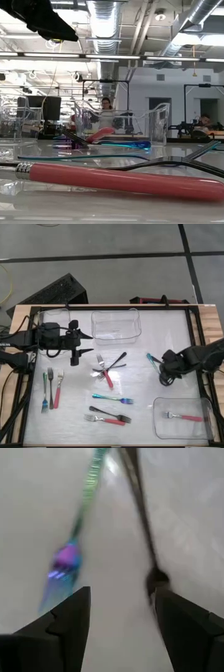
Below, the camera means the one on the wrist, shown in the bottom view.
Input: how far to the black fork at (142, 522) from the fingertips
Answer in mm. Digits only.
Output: 89
